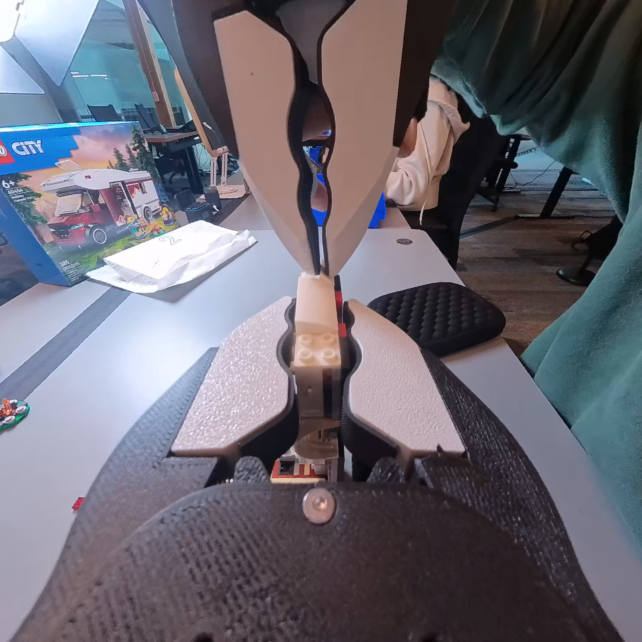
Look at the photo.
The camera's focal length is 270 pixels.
How far away from the viewer does the point at 262,302 sit?
roughly 16.9 inches
Depth estimate for the point at 81,382, please.
roughly 12.2 inches
depth check: the point at 465,27 vs the point at 301,398, which is farther
the point at 465,27
ok so the point at 448,215 and the point at 290,47, which one is further away from the camera in this shot
the point at 448,215
depth from camera for the point at 171,68
roughly 176.6 inches
I want to know how far the point at 81,382 is from the point at 448,215.
roughly 45.1 inches
How far from the point at 262,302 is the point at 290,47?
roughly 13.9 inches
